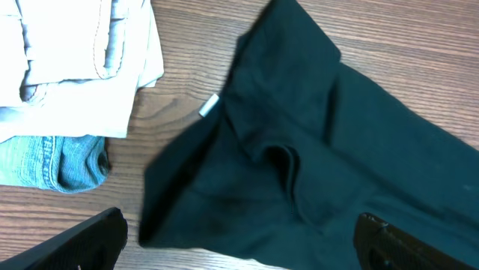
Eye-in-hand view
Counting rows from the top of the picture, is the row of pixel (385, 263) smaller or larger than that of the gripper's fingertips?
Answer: The row number is larger for pixel (385, 263).
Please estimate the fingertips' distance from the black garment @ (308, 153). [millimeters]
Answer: Roughly 180 millimeters.
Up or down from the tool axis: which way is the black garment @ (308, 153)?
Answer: It's down.
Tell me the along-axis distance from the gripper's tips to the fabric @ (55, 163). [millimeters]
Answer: 100 millimeters along the approach axis.
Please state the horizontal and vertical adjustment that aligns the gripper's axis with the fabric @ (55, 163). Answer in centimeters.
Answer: It's 15.5 centimeters to the left and 3.8 centimeters down.
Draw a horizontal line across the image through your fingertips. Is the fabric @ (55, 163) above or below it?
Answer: In the image, the fabric @ (55, 163) is above the fingertips.
